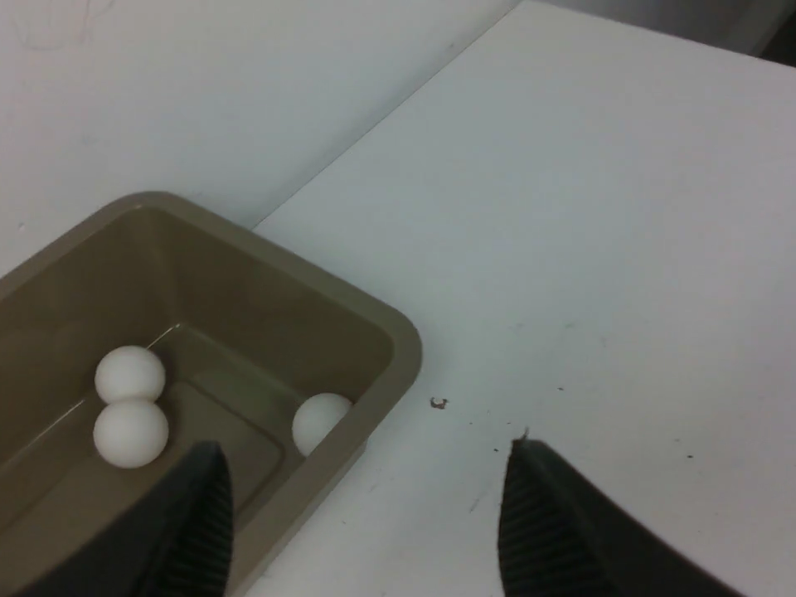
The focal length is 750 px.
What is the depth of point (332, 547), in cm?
40.2
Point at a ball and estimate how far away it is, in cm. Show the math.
Pixel: (131, 371)
Edge pixels: (95, 376), (165, 371)
Apparent size = sqrt((165 - 95)^2 + (376 - 371)^2) = 70 px
Real size: about 4.0 cm
Distance from the camera = focal length * real size / apparent size = 750 * 4.0 / 70 = 42.9 cm
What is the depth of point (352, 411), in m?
0.351
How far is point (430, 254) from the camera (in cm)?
54.9
